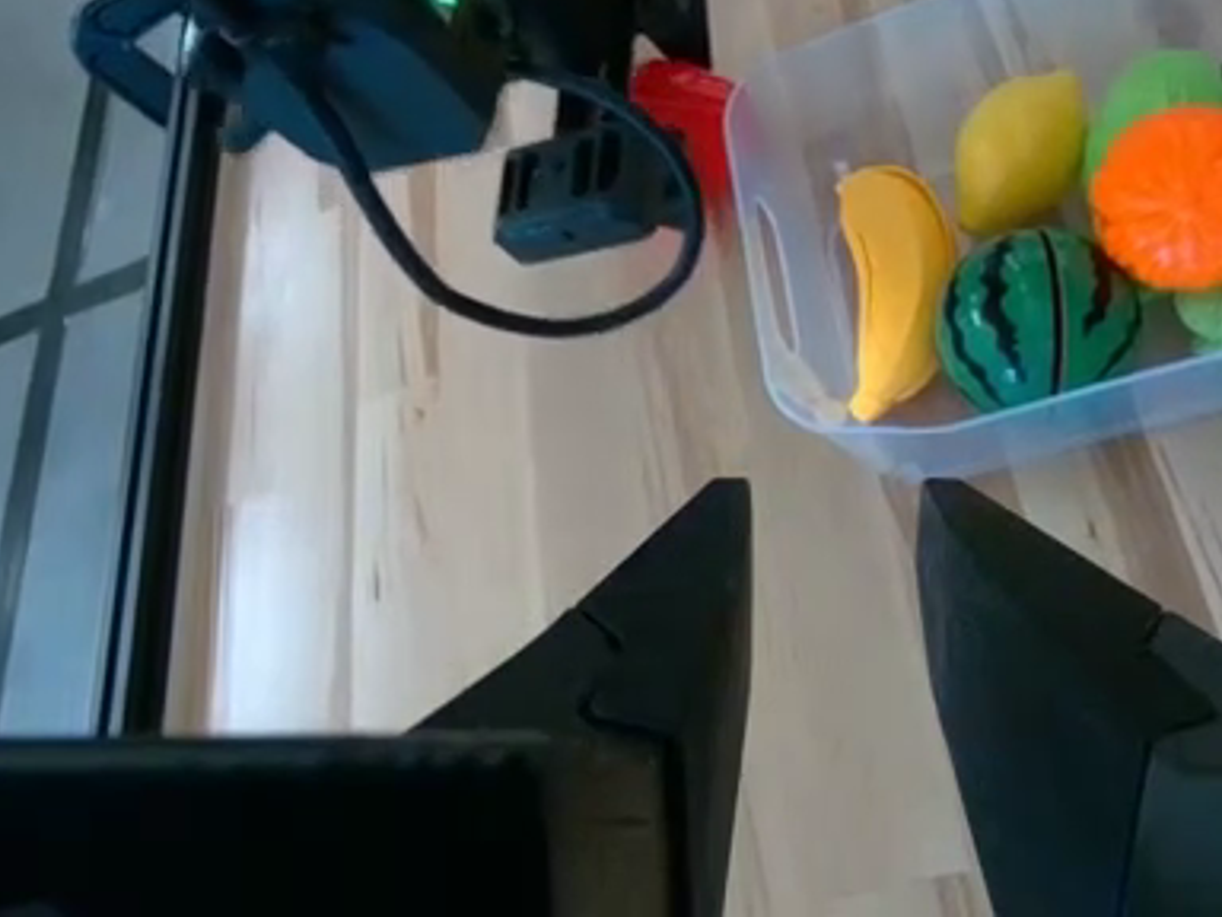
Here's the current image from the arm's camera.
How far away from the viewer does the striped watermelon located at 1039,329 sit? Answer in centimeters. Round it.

approx. 31 cm

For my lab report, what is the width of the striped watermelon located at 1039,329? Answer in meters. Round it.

approx. 0.06 m

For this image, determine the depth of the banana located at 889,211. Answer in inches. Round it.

approx. 14 in

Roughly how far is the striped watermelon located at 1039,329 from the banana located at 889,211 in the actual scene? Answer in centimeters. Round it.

approx. 7 cm

